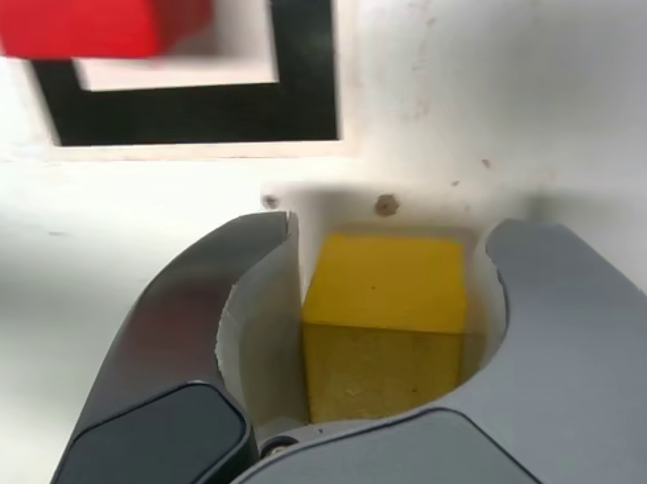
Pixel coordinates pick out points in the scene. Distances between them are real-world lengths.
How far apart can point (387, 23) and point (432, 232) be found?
67 millimetres

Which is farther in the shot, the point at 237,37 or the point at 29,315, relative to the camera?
the point at 29,315

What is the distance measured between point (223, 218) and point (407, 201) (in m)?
0.06

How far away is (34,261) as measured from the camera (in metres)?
0.20

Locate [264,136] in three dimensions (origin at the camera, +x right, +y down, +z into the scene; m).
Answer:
(-0.018, -0.033, 0.161)

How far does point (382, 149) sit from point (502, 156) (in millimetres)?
35

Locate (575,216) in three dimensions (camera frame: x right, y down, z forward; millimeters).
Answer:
(77, -8, 162)

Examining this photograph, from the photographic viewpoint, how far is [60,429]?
0.886 feet

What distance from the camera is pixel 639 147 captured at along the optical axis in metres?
0.15

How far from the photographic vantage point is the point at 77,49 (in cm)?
11.1

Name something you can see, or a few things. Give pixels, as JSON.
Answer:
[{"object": "yellow cube", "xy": [383, 323]}]

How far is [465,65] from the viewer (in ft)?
0.47

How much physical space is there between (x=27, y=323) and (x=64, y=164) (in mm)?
92

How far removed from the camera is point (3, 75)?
162mm

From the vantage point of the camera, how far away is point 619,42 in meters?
0.14

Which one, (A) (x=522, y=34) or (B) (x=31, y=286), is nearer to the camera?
(A) (x=522, y=34)

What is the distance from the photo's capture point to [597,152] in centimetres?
15.1

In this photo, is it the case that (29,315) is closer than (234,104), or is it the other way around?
(234,104)
